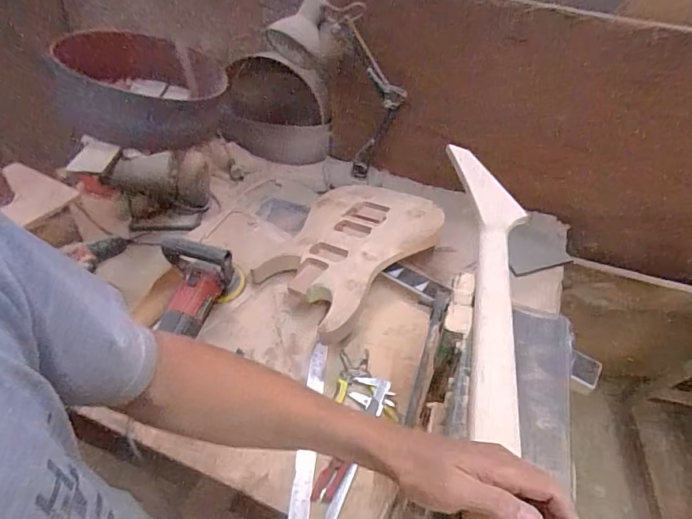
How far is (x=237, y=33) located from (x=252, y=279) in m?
0.665

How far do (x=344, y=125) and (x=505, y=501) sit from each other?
3.425 ft

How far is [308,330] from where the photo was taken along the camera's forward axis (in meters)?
0.886

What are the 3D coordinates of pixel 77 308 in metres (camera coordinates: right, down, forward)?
(-0.183, 0.033, 0.316)

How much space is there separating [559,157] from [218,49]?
92.2 cm

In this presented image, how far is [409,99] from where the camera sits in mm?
1082

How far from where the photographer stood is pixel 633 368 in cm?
148.1

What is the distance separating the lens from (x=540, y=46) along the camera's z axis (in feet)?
2.989

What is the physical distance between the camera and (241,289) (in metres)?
0.933

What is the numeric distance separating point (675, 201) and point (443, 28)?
66.3 cm

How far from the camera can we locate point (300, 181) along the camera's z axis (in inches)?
47.24

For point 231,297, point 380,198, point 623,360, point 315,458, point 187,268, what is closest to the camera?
point 315,458

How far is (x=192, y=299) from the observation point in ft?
2.734

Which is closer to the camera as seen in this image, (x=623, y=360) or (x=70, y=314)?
(x=70, y=314)

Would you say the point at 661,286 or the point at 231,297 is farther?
the point at 661,286

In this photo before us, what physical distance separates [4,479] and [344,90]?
1.085 m

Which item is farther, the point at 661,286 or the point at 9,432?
the point at 661,286

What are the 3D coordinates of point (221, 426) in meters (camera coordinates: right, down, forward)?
(-0.108, 0.144, 0.402)

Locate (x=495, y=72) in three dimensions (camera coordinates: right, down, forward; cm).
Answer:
(31.5, -39.3, 98.3)

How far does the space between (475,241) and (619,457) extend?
0.916 meters

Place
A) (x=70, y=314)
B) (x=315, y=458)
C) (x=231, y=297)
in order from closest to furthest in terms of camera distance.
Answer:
(x=70, y=314) < (x=315, y=458) < (x=231, y=297)

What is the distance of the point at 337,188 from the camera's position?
1.131 meters

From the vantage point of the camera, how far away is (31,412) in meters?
0.243
